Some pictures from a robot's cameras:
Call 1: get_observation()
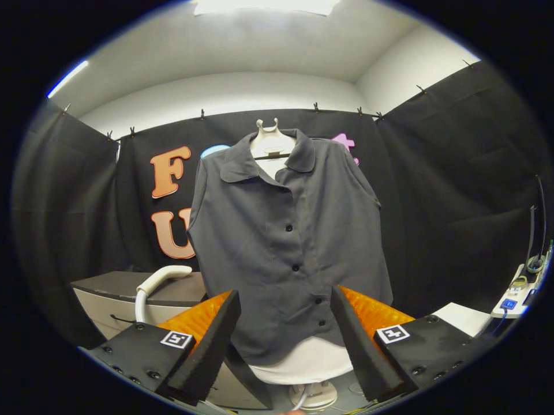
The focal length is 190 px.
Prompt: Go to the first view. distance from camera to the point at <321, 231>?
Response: 41.2 cm

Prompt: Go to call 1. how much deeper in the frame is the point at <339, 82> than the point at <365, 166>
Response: 98.4 cm

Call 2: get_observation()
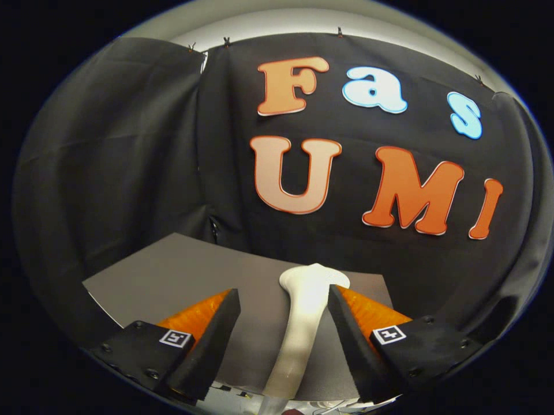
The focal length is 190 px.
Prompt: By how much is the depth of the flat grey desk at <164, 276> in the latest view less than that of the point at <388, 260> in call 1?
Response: 76.8 cm

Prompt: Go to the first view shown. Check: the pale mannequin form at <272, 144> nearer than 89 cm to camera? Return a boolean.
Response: true

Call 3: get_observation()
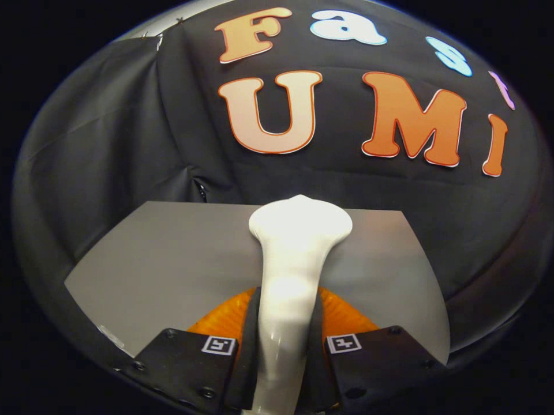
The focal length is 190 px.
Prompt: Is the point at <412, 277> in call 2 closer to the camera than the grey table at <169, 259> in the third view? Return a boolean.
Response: false

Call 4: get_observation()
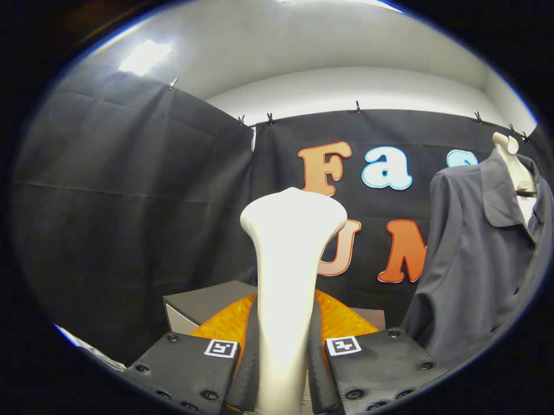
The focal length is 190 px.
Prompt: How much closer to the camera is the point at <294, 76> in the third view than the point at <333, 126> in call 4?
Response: 54.9 cm

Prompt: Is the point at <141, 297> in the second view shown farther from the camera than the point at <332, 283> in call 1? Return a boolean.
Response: false

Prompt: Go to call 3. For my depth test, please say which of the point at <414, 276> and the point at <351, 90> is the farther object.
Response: the point at <351, 90>

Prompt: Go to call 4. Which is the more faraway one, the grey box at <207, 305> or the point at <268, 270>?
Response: the grey box at <207, 305>

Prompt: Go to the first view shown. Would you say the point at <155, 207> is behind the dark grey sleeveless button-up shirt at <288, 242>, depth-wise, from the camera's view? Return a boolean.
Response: true

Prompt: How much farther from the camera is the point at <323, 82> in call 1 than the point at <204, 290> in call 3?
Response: 192.8 cm

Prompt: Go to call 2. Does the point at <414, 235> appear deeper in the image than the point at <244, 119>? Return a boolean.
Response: false

